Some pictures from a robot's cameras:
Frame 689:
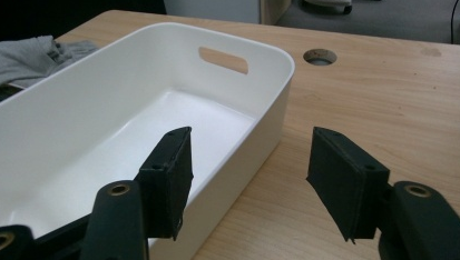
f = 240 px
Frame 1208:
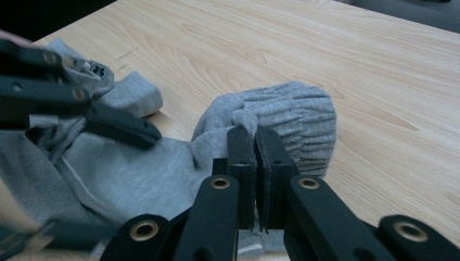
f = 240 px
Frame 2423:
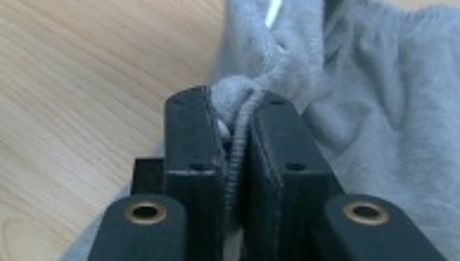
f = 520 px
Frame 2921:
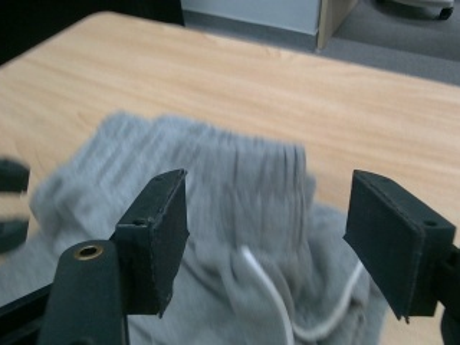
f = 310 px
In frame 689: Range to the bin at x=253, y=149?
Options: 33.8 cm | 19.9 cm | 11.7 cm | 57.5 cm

19.9 cm

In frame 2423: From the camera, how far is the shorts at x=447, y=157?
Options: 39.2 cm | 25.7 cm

25.7 cm

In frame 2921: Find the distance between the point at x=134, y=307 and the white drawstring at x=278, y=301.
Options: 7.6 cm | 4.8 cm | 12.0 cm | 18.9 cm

7.6 cm

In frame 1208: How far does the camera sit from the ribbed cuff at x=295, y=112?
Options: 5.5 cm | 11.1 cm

11.1 cm

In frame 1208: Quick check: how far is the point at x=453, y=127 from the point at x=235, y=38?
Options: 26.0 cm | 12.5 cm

26.0 cm

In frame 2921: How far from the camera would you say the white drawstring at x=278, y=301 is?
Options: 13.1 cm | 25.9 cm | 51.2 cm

13.1 cm

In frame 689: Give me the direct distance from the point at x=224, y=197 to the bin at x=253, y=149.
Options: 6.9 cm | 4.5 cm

4.5 cm

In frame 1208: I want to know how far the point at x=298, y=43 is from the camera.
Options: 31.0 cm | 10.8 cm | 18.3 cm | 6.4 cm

31.0 cm

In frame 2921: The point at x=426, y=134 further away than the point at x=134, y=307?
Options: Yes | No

Yes

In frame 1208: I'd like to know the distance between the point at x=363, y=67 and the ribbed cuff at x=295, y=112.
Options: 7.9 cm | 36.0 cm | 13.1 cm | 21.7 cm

21.7 cm

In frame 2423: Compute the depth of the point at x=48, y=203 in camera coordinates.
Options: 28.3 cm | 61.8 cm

28.3 cm

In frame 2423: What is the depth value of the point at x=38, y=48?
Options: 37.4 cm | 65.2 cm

37.4 cm

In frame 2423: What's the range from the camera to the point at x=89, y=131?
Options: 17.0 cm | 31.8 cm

31.8 cm

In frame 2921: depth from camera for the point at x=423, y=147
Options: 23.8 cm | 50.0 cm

23.8 cm

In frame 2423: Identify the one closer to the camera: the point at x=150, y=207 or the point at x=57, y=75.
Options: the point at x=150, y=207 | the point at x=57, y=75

the point at x=150, y=207

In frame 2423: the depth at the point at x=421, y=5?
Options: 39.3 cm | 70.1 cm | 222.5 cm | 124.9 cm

39.3 cm

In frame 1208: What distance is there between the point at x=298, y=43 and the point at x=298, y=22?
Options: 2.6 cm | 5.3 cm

5.3 cm

